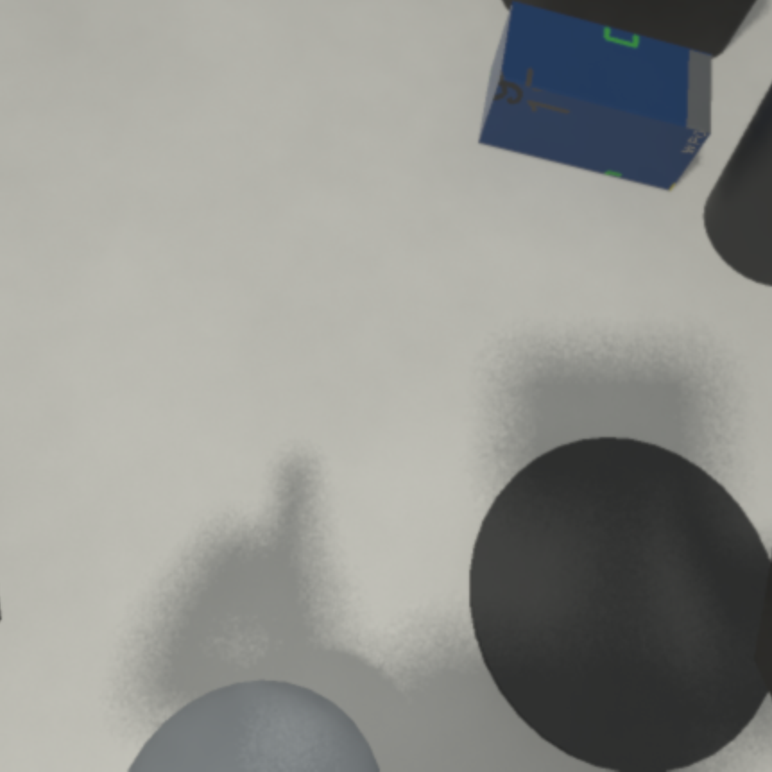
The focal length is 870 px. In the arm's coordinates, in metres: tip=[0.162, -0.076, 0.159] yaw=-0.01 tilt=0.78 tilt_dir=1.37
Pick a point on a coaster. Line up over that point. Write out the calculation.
Coaster: at (622, 604)
Where the gripper would land if it went straight down: (322, 672)
Gap right in the image: about 0.082 m
Gap up in the image: about 0.024 m
Image right, in the arm's axes = (cos(yaw), sin(yaw)) = (cos(-0.01), sin(-0.01)) = (1.000, -0.010)
Image up, in the arm's axes = (-sin(yaw), cos(yaw)) = (0.010, 1.000)
Move = gap right * image right + gap up * image up = 0.082 * (1.000, -0.010) + 0.024 * (0.010, 1.000) = (0.082, 0.023) m
Target = tip + move = (0.162, -0.076) + (0.082, 0.023) = (0.244, -0.053) m
Distance to move = sqrt(0.082^2 + 0.023^2) = 0.085 m
Lined up before the move (within 0.02 m)? 0.085 >= 0.02, so no
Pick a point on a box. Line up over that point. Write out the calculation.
Box: at (597, 97)
Where the gripper would land if it went straight down: (322, 672)
Gap right in the image: about 0.067 m
Gap up in the image: about 0.181 m
Image right, in the arm's axes = (cos(yaw), sin(yaw)) = (cos(-0.01), sin(-0.01)) = (1.000, -0.010)
Image up, in the arm's axes = (-sin(yaw), cos(yaw)) = (0.010, 1.000)
Move = gap right * image right + gap up * image up = 0.067 * (1.000, -0.010) + 0.181 * (0.010, 1.000) = (0.069, 0.180) m
Target = tip + move = (0.162, -0.076) + (0.069, 0.180) = (0.231, 0.104) m
Distance to move = sqrt(0.069^2 + 0.180^2) = 0.193 m
Lined up before the move (within 0.02 m)? 0.193 >= 0.02, so no
